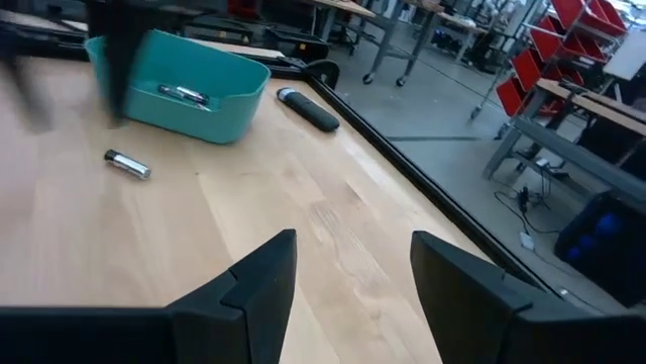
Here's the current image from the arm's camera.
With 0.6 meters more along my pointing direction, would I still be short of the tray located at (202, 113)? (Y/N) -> N.
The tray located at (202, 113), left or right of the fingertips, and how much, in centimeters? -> Approximately 15.9 centimeters to the left.
